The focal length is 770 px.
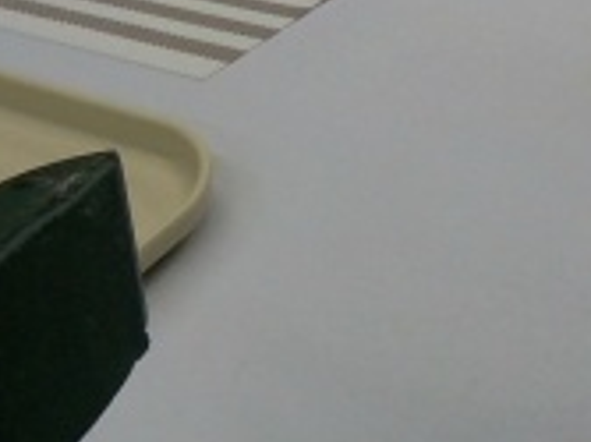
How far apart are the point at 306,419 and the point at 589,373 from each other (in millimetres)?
64

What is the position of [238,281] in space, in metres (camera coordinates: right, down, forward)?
(-0.013, 0.015, 0.208)

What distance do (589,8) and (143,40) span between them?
187 mm

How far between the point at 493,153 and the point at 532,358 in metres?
0.085

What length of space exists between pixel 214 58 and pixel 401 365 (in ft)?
0.565

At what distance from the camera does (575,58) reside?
0.280 meters

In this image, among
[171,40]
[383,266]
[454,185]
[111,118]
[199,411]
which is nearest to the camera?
[199,411]

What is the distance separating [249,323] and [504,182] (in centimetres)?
8.7

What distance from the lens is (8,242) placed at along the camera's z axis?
7.5cm

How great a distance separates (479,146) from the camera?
242 mm

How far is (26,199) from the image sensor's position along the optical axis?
0.083 meters

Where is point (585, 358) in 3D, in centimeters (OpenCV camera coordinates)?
(6.7, 3.2, 17.0)

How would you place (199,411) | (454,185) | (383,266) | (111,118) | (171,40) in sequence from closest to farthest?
(199,411) < (383,266) < (454,185) < (111,118) < (171,40)

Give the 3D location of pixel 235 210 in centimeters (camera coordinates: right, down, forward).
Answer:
(-1.6, -0.3, 23.2)

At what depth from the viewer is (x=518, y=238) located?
8.05 inches

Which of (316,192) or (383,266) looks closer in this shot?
(383,266)

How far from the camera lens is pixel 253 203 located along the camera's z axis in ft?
0.767

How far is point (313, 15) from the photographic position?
33.1 centimetres

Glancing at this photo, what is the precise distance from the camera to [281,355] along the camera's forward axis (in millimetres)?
186

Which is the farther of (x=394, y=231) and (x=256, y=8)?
(x=256, y=8)

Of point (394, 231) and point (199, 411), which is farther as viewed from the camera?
point (394, 231)

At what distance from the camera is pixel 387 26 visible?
0.317 meters

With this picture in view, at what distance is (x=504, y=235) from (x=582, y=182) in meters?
0.035
